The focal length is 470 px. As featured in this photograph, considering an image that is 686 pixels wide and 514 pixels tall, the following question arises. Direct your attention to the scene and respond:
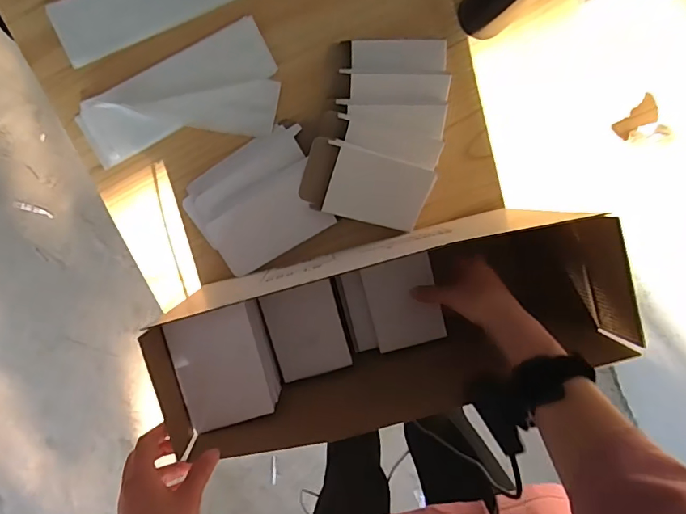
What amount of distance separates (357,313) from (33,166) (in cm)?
100.1

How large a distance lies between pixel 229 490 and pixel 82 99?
1.06 m

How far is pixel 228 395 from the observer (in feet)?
1.57

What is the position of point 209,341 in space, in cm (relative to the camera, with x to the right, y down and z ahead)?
(-13.8, 8.7, 47.2)

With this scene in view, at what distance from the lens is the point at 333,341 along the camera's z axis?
0.57 meters

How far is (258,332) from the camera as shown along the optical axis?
1.796 feet

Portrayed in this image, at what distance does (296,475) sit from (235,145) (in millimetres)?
1002

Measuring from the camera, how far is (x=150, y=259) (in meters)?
0.65

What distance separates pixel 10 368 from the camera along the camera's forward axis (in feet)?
3.83

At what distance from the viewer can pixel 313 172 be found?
22.97 inches

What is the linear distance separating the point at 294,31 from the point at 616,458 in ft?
1.93

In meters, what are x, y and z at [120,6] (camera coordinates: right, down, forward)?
(-0.299, -0.337, 0.611)

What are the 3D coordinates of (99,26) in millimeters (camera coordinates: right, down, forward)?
(-328, -311, 611)

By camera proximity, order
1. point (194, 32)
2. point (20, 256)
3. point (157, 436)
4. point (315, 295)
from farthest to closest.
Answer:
point (20, 256)
point (194, 32)
point (315, 295)
point (157, 436)

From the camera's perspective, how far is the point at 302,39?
626 mm

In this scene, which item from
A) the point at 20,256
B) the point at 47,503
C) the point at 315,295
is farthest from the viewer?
the point at 47,503

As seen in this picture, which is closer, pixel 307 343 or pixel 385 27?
pixel 307 343

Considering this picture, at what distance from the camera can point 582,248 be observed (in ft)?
1.61

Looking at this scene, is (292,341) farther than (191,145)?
No

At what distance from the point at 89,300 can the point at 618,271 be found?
1191 mm

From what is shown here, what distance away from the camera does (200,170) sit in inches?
25.22

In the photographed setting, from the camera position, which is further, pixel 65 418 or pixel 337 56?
pixel 65 418

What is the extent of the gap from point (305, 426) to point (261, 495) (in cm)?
98.3
